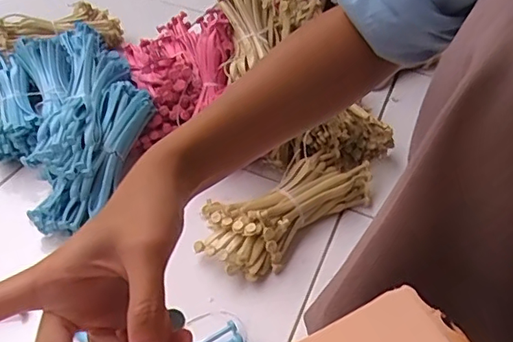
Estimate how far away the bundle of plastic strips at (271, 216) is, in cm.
62.8
